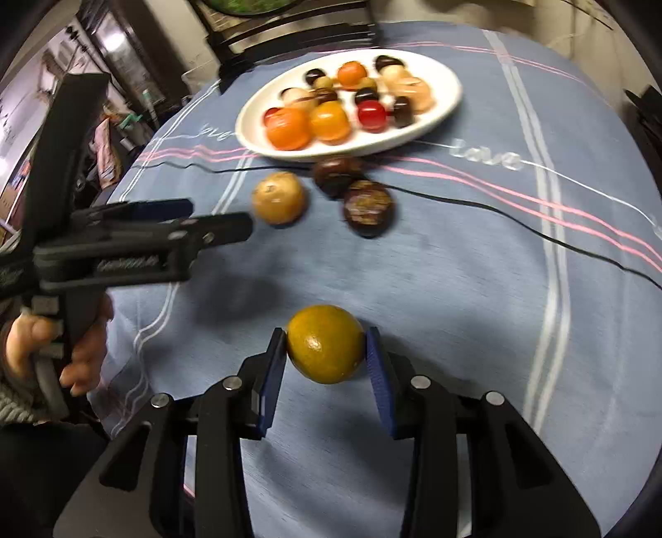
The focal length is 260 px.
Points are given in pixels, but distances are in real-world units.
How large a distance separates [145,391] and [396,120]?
350mm

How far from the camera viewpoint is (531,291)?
0.12m

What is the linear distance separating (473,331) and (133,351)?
303 millimetres

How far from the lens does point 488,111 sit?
0.19 metres

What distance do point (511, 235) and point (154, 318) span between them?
12.57 inches

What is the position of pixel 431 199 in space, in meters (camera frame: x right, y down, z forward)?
(0.078, -0.053, 0.175)

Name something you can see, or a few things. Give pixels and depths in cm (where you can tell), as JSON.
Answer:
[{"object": "yellow-orange citrus", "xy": [326, 343], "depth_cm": 10.7}, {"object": "tan round fruit", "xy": [279, 198], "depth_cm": 18.8}, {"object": "black cable", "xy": [496, 211]}]

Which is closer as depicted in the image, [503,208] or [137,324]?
[503,208]

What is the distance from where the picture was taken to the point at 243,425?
0.199 feet

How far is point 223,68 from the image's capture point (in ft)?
1.31

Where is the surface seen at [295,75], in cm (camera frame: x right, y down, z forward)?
(-4.8, -28.4, 29.0)

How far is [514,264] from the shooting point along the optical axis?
0.14 m

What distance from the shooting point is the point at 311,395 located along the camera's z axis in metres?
0.14

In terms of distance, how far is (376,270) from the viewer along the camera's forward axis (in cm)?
16.9

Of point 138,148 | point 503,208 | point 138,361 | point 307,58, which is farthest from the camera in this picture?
point 138,148

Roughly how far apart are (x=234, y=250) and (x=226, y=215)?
8.6cm

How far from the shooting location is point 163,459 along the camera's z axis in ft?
0.13

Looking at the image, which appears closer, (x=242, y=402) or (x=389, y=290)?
(x=242, y=402)
